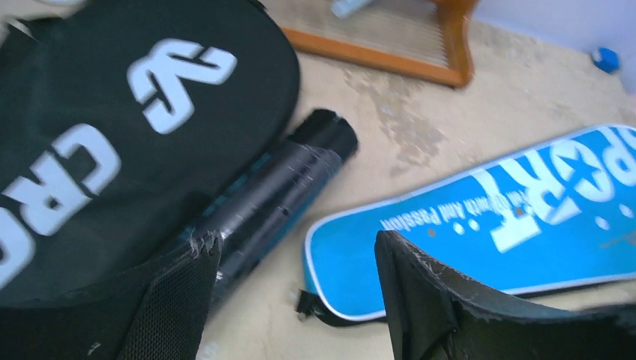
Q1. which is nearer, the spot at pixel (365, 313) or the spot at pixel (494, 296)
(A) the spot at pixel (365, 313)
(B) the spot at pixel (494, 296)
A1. B

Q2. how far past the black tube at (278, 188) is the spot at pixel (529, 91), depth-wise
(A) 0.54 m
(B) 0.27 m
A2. B

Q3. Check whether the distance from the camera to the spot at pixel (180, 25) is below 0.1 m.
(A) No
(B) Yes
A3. A

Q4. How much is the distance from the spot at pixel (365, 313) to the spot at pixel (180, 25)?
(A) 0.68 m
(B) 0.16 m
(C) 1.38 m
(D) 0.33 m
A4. D

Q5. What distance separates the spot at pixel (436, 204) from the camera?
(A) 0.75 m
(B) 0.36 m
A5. B

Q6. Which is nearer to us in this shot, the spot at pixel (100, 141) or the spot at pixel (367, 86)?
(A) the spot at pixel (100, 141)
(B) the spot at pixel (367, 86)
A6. A

